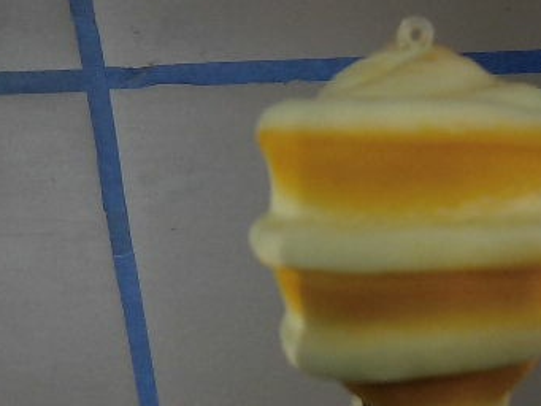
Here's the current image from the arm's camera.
The spot at pixel (53,73) lies at roughly 33.0 centimeters from the camera.
Along the camera's viewing axis, the spot at pixel (11,384) is 40.0 centimeters out.
The z-distance from the camera to the spot at pixel (411,348) is 11.8 centimeters.
From the spot at pixel (411,348) to the spot at pixel (283,45) it is 21.4 centimeters.
The straight-line distance between the spot at pixel (178,86) and the spot at pixel (478,0) is 13.3 centimeters.
Between the spot at pixel (178,86) and the spot at pixel (146,357), the one that lies farther from the camera is the spot at pixel (146,357).
From the viewpoint of this photo, the spot at pixel (478,0) is 29.2 centimeters away.
From the viewpoint of this photo, the spot at pixel (283,45) is 31.1 centimeters away.
